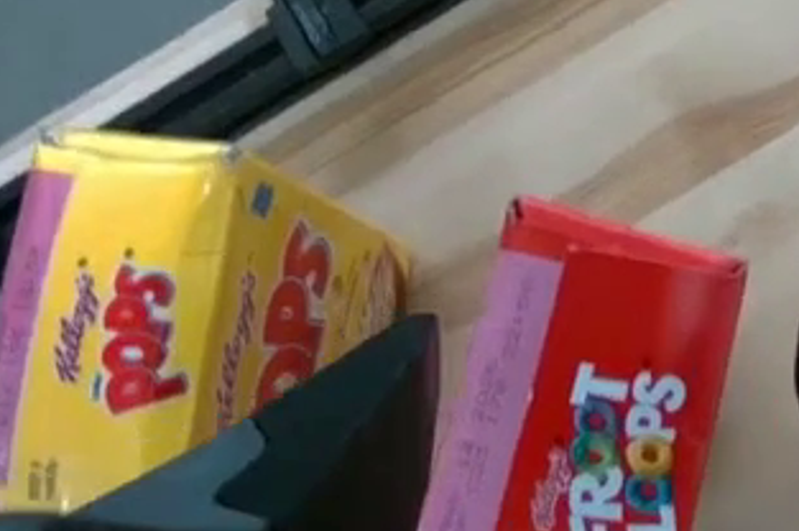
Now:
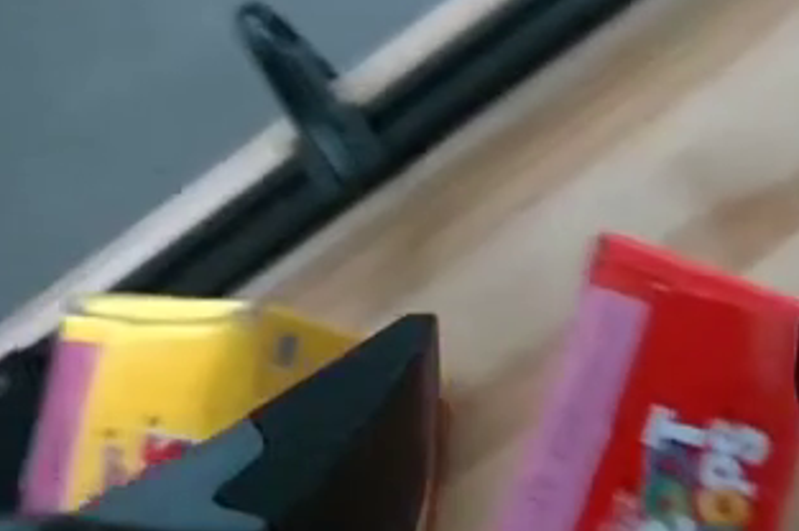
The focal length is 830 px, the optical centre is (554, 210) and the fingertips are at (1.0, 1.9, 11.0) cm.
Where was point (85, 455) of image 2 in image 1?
[56, 282]
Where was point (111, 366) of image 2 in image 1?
[83, 198]
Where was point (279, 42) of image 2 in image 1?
out of view
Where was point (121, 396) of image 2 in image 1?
[94, 229]
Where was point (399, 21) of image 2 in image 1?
out of view
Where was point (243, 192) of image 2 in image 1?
[215, 58]
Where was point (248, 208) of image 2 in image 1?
[220, 74]
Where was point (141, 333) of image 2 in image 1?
[115, 168]
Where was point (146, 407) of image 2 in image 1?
[120, 240]
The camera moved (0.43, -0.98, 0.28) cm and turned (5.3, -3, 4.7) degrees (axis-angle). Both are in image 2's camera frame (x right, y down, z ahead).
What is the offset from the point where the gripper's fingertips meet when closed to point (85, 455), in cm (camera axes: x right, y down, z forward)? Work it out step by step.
Same point in image 1: (56, 282)
Lens distortion: small
Without the rotation = (56, 282) rotated by (-5.3, 3, -4.7) degrees = (117, 395)
Disparity in y = 395 - 455 = -60 px
Pixels from centre = 395 - 210 = 185 px
Depth = (focal length * move down - pixels from centre * move ahead) / disparity = (830 * (-0.98) - 185 * 0.28) / (-60) = (-813.4 - 51.8) / (-60) = -865.2 / (-60) = 14.4 cm
Right of the camera = (x - centre x) * depth / focal length = (85 - 554) * 14.4 / 830 = -8.1 cm
Down from the camera = (y - centre y) * depth / focal length = (455 - 210) * 14.4 / 830 = 4.3 cm
From the fingertips = (right, down, depth) - fingertips = (-8.1, 4.3, 14.4) - (1.0, 1.9, 11.0) = (-9.1, 2.4, 3.4) cm
Would the fingertips close on that exact spot? no
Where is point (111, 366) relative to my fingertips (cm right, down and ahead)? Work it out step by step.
Same point in image 1: (83, 198)
Lens distortion: small
Without the rotation = (83, 198) rotated by (-5.3, 3, -4.7) degrees = (140, 310)
Disparity in y = 310 - 366 = -56 px
Pixels from centre = 310 - 210 = 100 px
Depth = (focal length * move down - pixels from centre * move ahead) / disparity = (830 * (-0.98) - 100 * 0.28) / (-56) = (-813.4 - 28) / (-56) = -841.4 / (-56) = 15.0 cm
Right of the camera = (x - centre x) * depth / focal length = (111 - 554) * 15.0 / 830 = -8.0 cm
Down from the camera = (y - centre y) * depth / focal length = (366 - 210) * 15.0 / 830 = 2.8 cm
From the fingertips = (right, down, depth) - fingertips = (-8.0, 2.8, 15.0) - (1.0, 1.9, 11.0) = (-9.0, 0.9, 4.0) cm
Would the fingertips close on that exact spot? no
